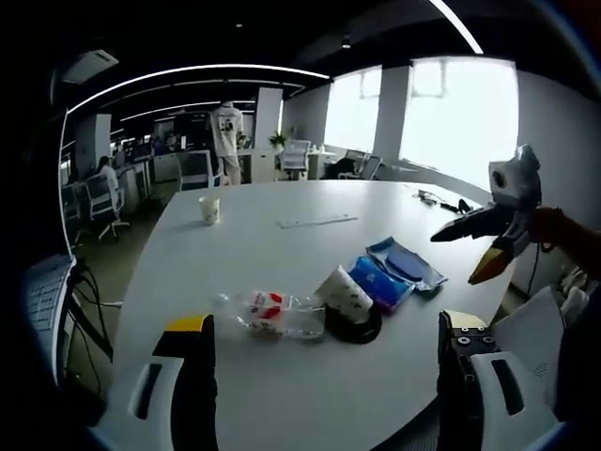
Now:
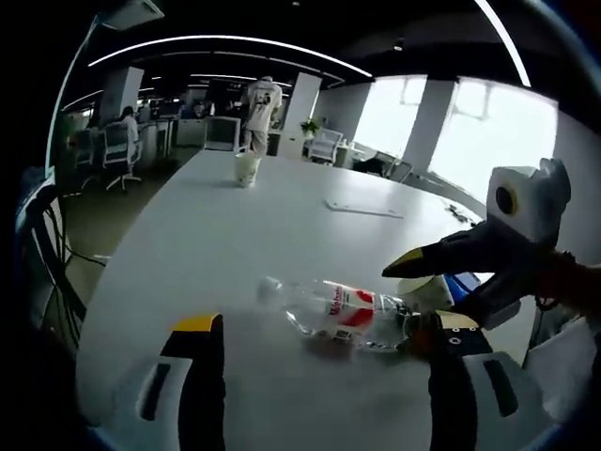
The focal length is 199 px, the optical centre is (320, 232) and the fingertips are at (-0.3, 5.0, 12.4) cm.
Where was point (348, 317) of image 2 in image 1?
[265, 313]
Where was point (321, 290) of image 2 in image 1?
[249, 298]
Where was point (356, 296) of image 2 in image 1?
[269, 298]
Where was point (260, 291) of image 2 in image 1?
[215, 305]
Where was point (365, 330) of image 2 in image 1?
[279, 321]
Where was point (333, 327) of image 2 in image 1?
[258, 320]
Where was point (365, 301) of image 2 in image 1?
[276, 301]
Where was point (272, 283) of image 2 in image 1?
[221, 297]
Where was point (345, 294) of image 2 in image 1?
[262, 298]
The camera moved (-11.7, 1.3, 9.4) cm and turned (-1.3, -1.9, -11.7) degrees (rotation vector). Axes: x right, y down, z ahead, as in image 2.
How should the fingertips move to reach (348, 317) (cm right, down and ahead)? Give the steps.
Match in image 1: (265, 313)
Lens distortion: too large to triangulate
Estimated depth ≈ 16.9 cm
Right of the camera ≈ 2.6 cm
Down from the camera ≈ 7.7 cm
Offset = (right, down, depth) - fingertips = (2.6, 7.7, 16.9) - (-0.3, 5.0, 12.4) = (2.9, 2.7, 4.5) cm
Between the fingers? no
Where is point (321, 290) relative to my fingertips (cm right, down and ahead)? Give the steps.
Match in image 1: (249, 298)
Lens distortion: too large to triangulate
Estimated depth ≈ 18.5 cm
Right of the camera ≈ 0.1 cm
Down from the camera ≈ 5.6 cm
Offset = (right, down, depth) - fingertips = (0.1, 5.6, 18.5) - (-0.3, 5.0, 12.4) = (0.4, 0.6, 6.1) cm
Between the fingers? no
